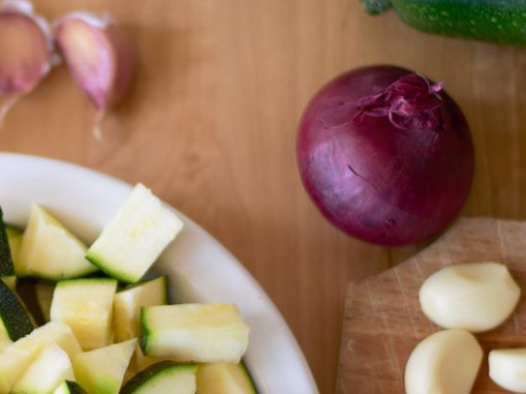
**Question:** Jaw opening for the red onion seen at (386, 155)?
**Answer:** 6.4 cm

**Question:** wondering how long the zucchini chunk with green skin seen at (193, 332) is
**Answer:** 3.4 cm

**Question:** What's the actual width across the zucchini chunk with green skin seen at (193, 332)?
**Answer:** 1.8 cm

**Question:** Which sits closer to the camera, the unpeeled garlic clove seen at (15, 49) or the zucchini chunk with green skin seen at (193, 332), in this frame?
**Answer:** the zucchini chunk with green skin

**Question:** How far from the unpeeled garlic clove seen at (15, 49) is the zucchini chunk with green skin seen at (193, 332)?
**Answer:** 14.4 cm

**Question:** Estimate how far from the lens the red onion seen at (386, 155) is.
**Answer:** 49.5 cm

